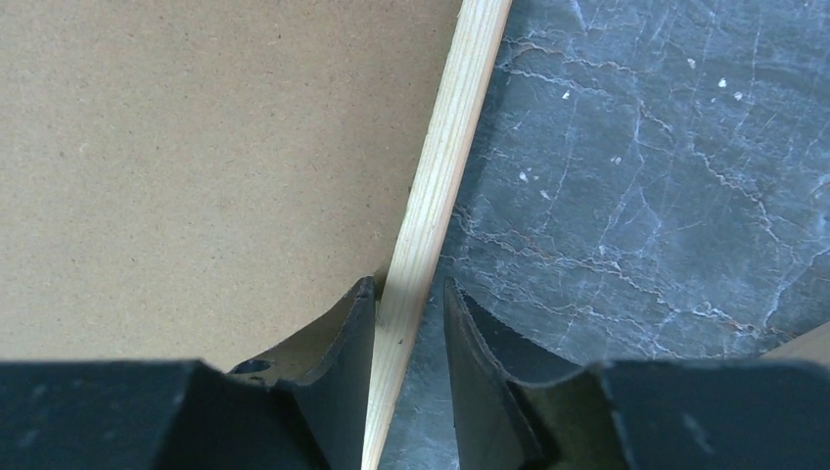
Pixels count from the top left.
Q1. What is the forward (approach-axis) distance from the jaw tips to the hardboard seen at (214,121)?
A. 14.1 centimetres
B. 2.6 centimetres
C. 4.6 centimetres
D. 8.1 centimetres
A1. C

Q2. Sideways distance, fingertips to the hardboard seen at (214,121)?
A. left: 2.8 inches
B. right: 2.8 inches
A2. A

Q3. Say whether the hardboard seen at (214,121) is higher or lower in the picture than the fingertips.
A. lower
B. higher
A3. B

